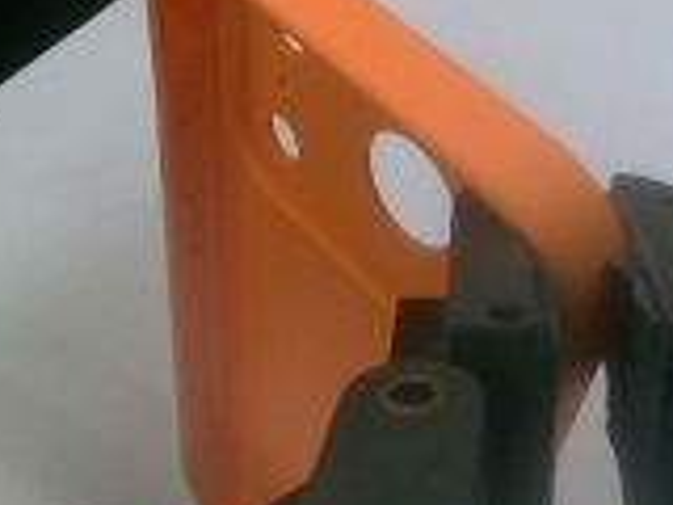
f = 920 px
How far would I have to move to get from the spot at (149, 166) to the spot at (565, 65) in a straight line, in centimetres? 20.2 centimetres
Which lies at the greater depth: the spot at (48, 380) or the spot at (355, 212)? the spot at (48, 380)
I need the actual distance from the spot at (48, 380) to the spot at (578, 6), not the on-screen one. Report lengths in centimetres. 27.9 centimetres
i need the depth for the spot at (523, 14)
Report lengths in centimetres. 42.6 centimetres
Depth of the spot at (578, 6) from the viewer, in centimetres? 41.4 centimetres
